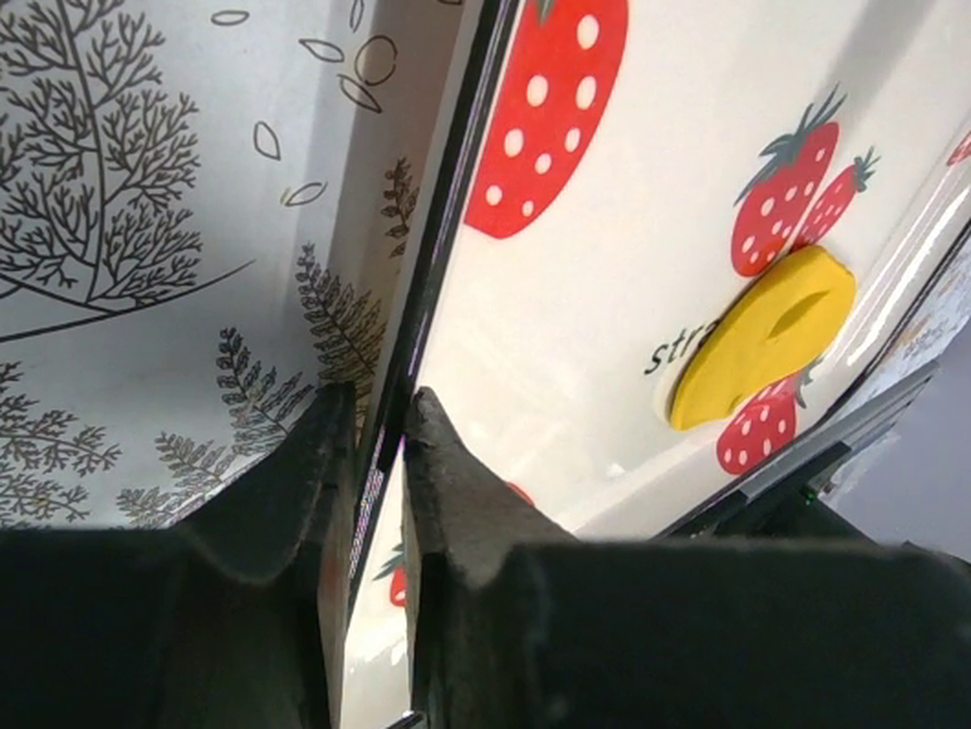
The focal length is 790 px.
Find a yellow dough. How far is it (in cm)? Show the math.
Location: (783, 321)
Edges: (678, 428), (841, 265)
Apparent span = √((841 − 678)² + (428 − 265)²) = 231 px
Actual span ≈ 8.7 cm
Distance from the camera = focal length × actual span / apparent span = 790 × 8.7 / 231 = 29.8 cm
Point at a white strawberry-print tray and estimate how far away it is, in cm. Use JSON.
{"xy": [783, 55], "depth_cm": 18.1}
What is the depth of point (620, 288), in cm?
19.6
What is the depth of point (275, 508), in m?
0.09
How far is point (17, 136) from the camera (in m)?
0.09
